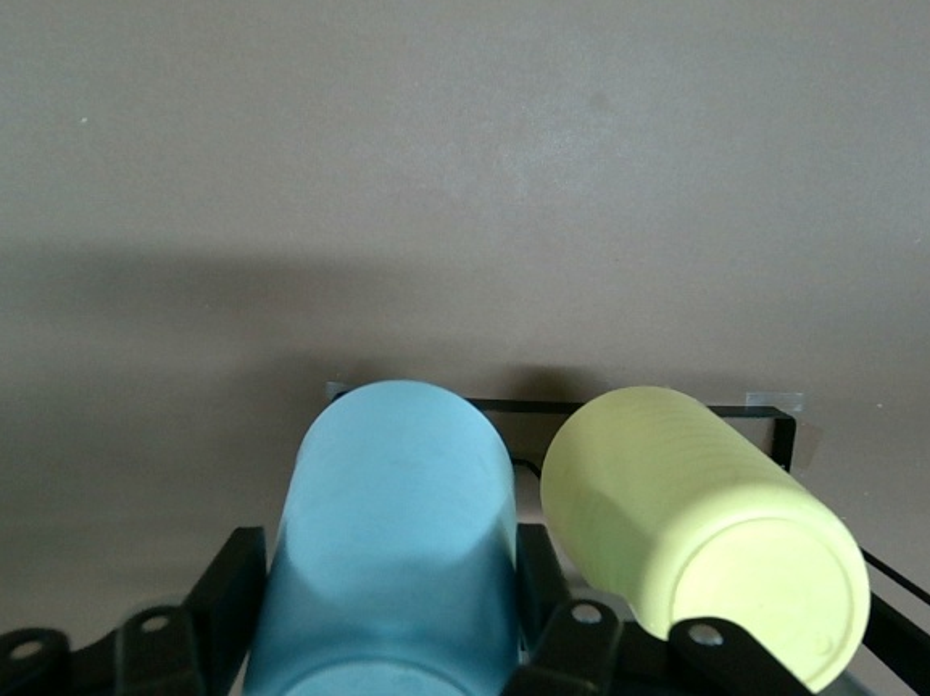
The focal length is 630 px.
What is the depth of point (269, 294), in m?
0.287
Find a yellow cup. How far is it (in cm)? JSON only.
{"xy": [674, 517], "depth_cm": 16.7}
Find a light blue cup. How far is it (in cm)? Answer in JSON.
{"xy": [390, 592], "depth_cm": 11.9}
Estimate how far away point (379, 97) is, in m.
0.275
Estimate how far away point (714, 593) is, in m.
0.161
